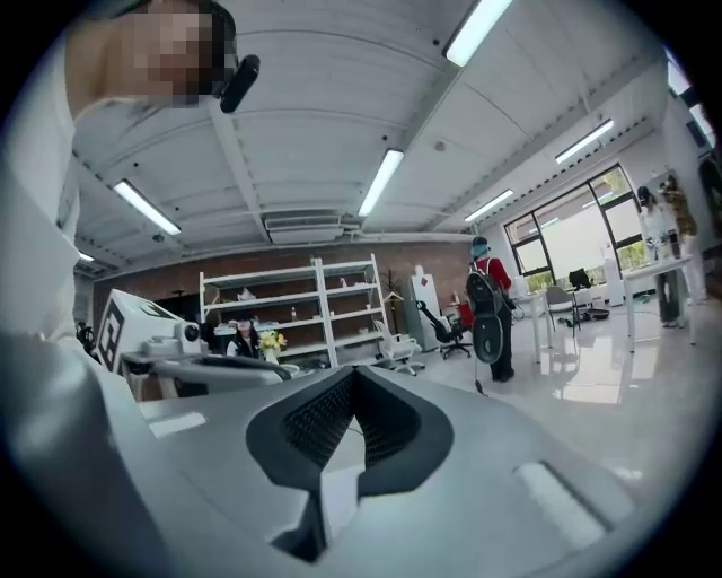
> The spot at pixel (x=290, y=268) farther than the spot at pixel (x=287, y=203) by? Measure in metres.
roughly 0.79 meters
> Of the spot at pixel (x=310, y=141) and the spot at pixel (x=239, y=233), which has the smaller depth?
the spot at pixel (x=310, y=141)
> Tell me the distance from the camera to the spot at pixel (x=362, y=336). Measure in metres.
roughly 2.88 meters
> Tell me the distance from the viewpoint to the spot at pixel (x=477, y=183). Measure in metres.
roughly 2.59 meters
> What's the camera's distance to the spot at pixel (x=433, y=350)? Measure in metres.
roughly 3.05 meters
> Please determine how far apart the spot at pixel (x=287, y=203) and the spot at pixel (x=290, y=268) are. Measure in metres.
roughly 1.29 meters
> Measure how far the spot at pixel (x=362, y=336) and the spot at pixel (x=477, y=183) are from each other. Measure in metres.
roughly 3.62 meters
